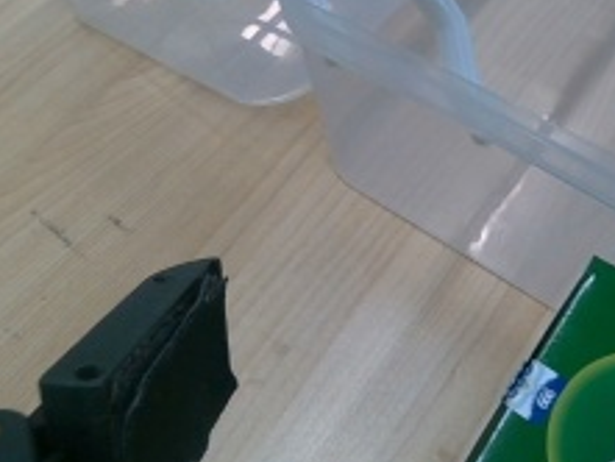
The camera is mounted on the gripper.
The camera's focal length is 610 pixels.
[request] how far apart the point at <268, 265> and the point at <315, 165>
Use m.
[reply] roughly 0.057m
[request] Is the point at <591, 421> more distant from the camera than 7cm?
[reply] yes
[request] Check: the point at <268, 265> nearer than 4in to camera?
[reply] no
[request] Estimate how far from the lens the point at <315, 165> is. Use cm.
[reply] I'd estimate 29.5cm.
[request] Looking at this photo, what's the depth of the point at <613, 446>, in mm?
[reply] 141mm.
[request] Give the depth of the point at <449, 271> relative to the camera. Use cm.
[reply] Maybe 25.6cm.
